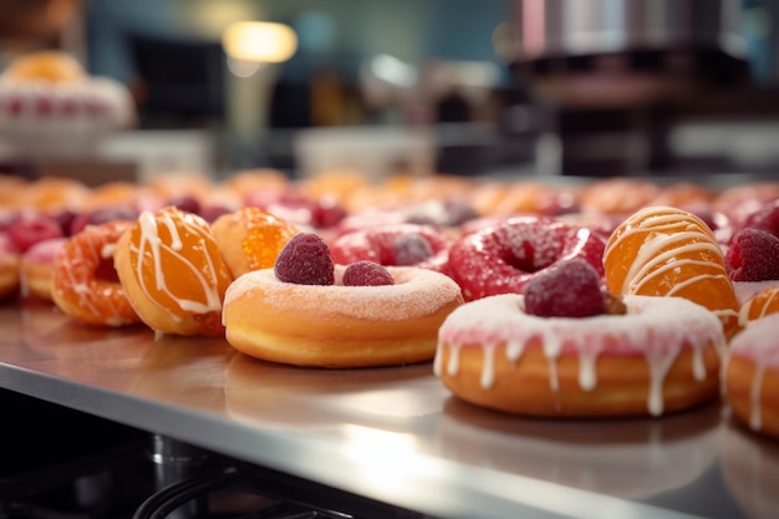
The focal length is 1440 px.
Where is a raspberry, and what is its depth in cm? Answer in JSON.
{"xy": [565, 291], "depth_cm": 45.5}
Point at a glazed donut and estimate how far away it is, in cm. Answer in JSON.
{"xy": [581, 359], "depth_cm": 44.1}
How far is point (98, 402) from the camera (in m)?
0.50
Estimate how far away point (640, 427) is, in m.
0.44
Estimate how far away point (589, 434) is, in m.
0.44
